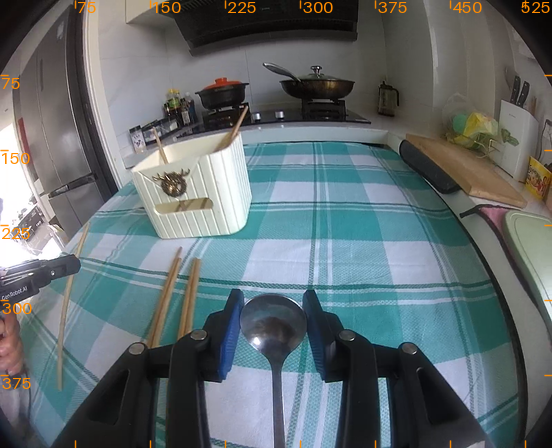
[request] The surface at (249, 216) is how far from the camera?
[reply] about 34.2 cm
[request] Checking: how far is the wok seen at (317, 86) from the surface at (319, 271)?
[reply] about 73.0 cm
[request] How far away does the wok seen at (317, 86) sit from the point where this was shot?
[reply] about 63.0 cm
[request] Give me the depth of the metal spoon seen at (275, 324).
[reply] about 9.4 cm
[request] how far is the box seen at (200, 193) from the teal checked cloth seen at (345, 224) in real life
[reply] about 20.9 cm
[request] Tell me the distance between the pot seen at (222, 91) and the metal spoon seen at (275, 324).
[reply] about 93.6 cm
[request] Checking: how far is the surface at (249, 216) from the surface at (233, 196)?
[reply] about 7.0 cm
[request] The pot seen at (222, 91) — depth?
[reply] about 72.4 cm
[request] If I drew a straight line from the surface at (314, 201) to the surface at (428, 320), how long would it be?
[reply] about 25.8 cm
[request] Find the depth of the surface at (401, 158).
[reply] about 50.0 cm
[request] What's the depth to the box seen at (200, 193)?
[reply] about 26.4 cm
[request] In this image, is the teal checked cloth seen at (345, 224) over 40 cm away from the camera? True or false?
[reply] false
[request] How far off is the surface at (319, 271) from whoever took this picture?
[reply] about 24.1 cm
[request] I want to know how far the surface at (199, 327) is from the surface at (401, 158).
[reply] about 63.4 cm
